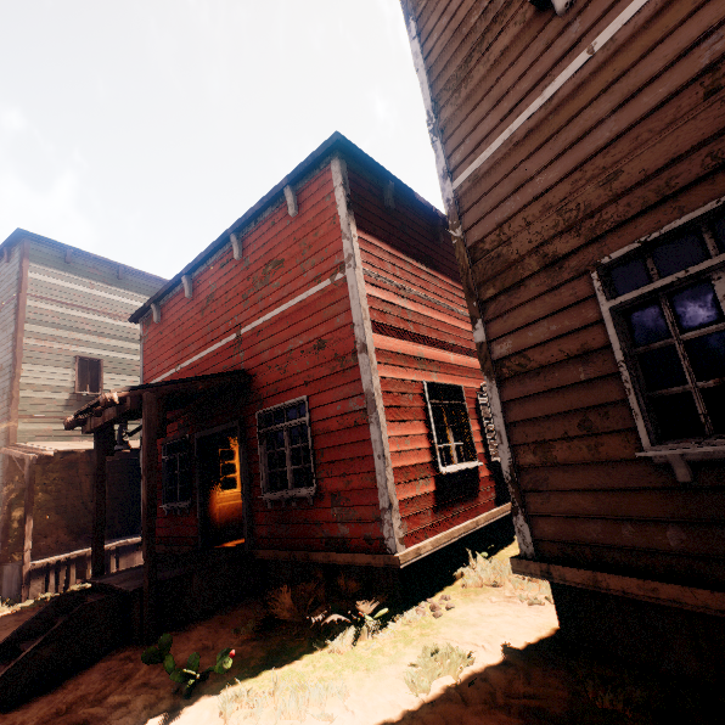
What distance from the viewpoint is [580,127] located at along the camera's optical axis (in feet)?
10.6

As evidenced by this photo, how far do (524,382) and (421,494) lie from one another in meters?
2.64

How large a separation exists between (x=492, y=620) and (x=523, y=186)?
14.7 feet

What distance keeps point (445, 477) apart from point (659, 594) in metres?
3.58

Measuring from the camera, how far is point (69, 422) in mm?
6741

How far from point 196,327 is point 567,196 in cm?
796

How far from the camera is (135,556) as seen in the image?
1169cm

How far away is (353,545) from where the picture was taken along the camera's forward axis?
17.5ft

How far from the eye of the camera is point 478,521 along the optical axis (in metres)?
6.38

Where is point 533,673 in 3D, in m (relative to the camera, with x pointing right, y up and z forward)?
(1.38, -2.51, 3.10)

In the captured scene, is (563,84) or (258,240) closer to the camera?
(563,84)

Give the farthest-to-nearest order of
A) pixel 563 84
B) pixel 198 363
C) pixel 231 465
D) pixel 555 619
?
pixel 231 465 → pixel 198 363 → pixel 555 619 → pixel 563 84

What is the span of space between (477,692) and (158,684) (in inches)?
126

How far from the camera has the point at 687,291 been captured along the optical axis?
7.11m

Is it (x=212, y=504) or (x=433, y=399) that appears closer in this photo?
(x=433, y=399)

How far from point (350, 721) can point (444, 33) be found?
22.7 ft

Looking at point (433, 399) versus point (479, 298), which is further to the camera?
point (433, 399)

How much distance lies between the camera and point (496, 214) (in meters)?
3.98

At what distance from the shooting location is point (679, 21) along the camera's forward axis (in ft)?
8.63

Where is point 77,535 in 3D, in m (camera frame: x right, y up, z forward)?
(-8.88, -5.40, 12.09)

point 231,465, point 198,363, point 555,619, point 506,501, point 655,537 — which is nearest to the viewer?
point 655,537

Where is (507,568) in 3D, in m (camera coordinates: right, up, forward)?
(2.17, -3.07, 5.73)

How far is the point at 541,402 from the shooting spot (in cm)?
351
